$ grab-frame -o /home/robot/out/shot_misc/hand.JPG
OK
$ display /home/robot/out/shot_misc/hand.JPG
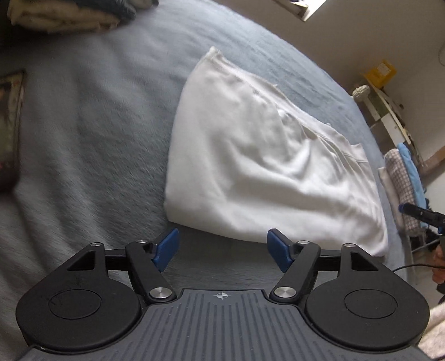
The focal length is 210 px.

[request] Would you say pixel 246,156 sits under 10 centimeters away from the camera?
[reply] no
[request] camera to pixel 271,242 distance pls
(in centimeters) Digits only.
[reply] 12.5
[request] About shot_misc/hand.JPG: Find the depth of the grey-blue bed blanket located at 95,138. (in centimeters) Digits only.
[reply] 16.4
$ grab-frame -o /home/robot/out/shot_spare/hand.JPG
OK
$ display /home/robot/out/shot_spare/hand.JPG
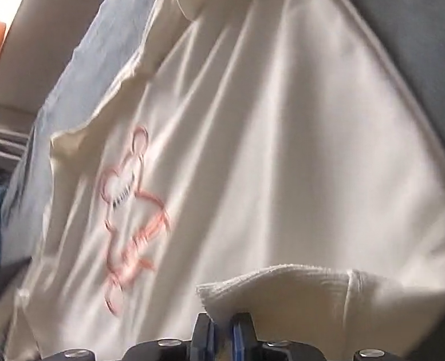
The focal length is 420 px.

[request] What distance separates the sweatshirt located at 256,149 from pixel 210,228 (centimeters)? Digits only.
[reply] 6.6
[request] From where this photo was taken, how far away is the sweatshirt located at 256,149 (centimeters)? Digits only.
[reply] 26.8
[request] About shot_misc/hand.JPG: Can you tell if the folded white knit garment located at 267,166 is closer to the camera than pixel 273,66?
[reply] yes
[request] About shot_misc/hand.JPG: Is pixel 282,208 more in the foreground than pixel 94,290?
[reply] no
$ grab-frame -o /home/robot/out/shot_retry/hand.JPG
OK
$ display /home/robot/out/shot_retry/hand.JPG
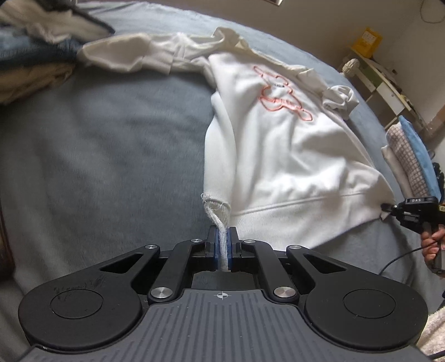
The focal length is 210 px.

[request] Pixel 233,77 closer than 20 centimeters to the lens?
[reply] no
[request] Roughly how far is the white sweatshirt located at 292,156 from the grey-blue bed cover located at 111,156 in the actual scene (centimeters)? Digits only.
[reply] 24.5
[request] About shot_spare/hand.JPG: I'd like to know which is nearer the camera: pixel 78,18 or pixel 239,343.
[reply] pixel 239,343
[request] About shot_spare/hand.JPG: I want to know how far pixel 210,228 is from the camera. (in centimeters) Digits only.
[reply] 29.4
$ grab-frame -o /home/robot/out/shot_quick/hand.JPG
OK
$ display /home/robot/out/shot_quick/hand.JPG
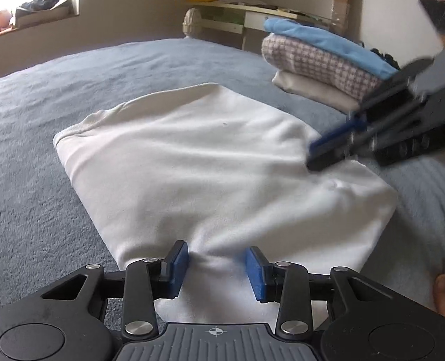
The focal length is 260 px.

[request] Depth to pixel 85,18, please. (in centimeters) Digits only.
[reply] 109.4
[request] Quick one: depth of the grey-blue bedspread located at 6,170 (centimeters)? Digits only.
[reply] 21.5
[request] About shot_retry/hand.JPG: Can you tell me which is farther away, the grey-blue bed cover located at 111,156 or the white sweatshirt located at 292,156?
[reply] white sweatshirt
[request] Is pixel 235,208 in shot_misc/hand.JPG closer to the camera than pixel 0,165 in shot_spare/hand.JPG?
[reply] yes
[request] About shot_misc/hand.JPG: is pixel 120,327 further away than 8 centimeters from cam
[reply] no
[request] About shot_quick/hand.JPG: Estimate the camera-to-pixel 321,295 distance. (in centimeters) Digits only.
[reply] 9.1
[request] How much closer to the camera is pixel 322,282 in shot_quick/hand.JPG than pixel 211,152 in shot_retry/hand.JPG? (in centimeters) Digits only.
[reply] 10.1
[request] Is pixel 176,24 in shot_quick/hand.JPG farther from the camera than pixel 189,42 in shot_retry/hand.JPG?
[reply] yes
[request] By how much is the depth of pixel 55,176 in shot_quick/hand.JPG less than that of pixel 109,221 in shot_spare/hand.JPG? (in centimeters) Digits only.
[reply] 21.5
